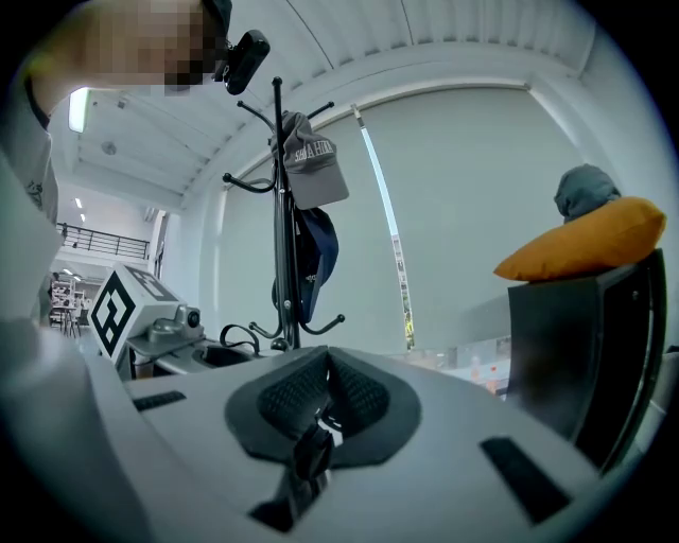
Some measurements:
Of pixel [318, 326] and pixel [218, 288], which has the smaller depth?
Pixel [318, 326]
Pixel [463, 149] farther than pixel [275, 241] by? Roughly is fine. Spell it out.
Fourteen inches
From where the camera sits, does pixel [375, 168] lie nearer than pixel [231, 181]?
No
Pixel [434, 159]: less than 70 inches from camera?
Yes
